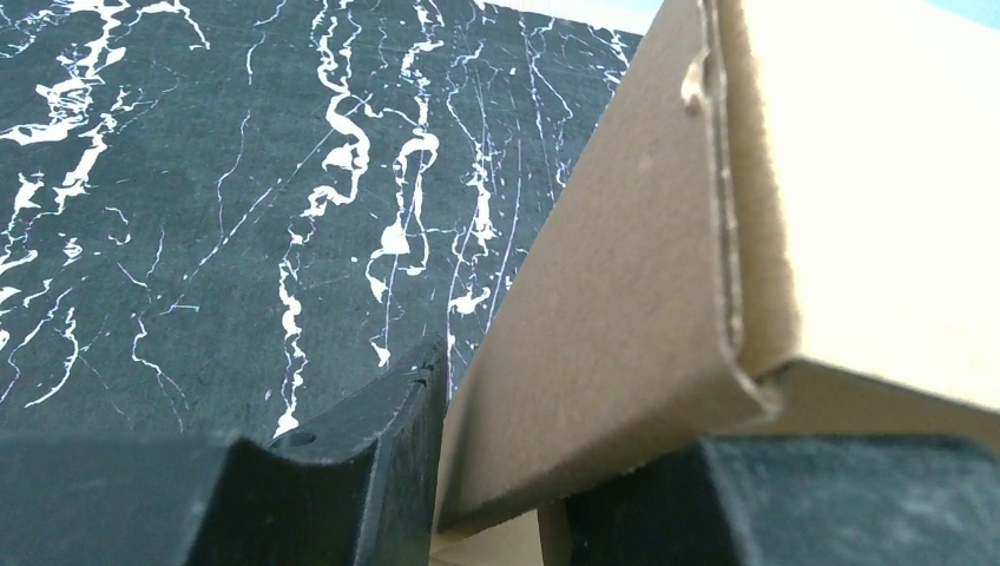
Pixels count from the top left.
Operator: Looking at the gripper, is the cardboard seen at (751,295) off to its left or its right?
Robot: right
